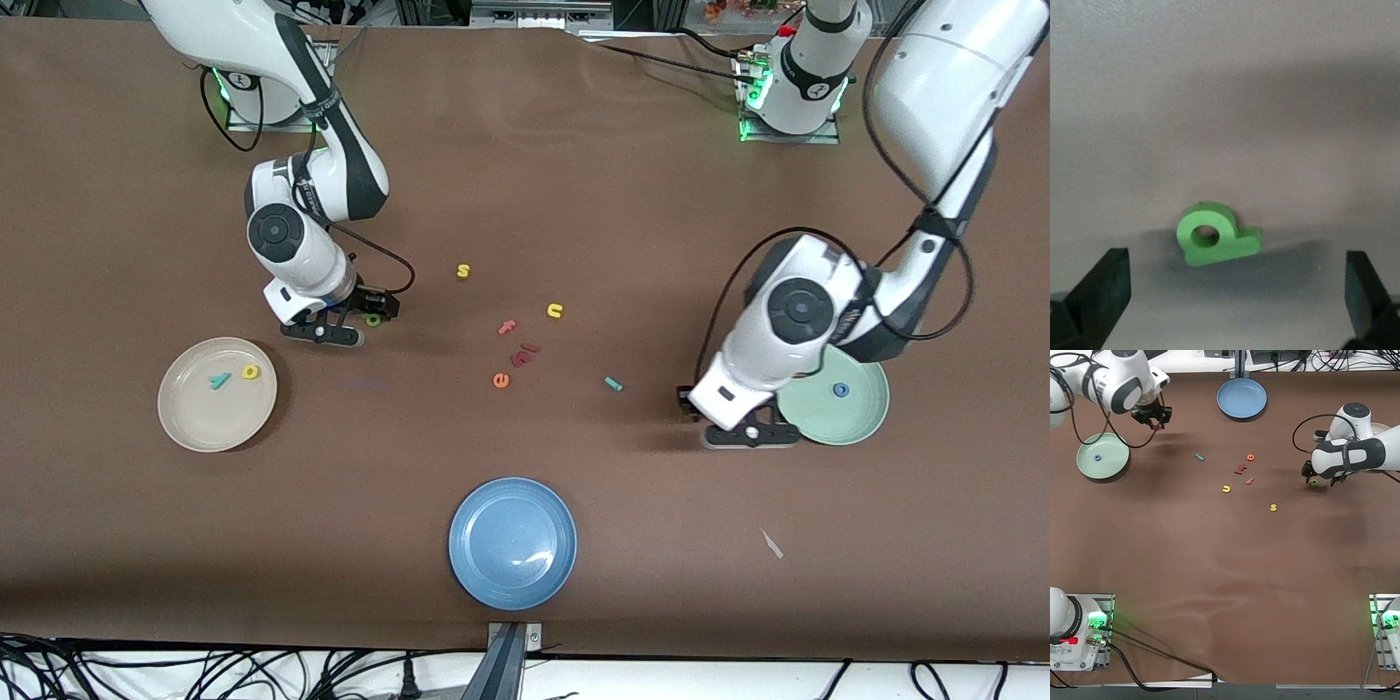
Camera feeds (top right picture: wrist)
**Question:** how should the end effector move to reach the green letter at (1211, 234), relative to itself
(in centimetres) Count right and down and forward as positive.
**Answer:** [-1.2, -1.2, +0.1]

